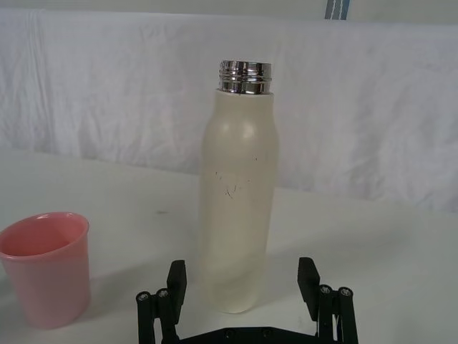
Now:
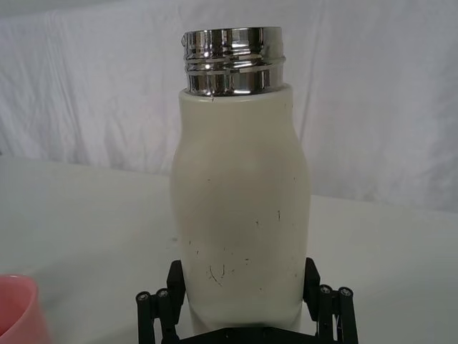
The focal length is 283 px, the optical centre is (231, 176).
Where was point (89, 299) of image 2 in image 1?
[96, 250]
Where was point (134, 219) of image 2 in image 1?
[120, 198]
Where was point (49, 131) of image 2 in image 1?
[17, 121]
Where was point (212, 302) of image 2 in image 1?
[226, 206]
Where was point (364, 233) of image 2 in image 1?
[304, 210]
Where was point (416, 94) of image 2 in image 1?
[341, 113]
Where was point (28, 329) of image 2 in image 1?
[87, 242]
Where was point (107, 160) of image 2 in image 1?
[79, 153]
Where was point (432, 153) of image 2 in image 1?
[351, 156]
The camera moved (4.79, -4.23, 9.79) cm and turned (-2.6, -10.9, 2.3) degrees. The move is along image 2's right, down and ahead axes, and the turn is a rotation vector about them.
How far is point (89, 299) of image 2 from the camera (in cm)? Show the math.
Match in image 1: (96, 250)
Lens distortion: small
Corrected for the turn = (96, 250) rotated by (2.6, 10.9, -2.3) degrees = (161, 236)
Disparity in x = 161 - 89 = 72 px
Pixels from centre = 161 - 231 = -70 px
Depth = (focal length * move right - pixels from centre * move ahead) / disparity = (283 * 4.79 - (-70) * 9.79) / 72 = (1355.57 - (-685.3)) / 72 = 2040.87 / 72 = 28.3 cm
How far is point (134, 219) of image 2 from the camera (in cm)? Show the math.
Match in image 1: (120, 198)
Lens distortion: small
Corrected for the turn = (120, 198) rotated by (2.6, 10.9, -2.3) degrees = (179, 187)
Disparity in x = 179 - 134 = 45 px
Pixels from centre = 179 - 231 = -52 px
Depth = (focal length * move right - pixels from centre * move ahead) / disparity = (283 * 4.79 - (-52) * 9.79) / 45 = (1355.57 - (-509.08)) / 45 = 1864.65 / 45 = 41.4 cm
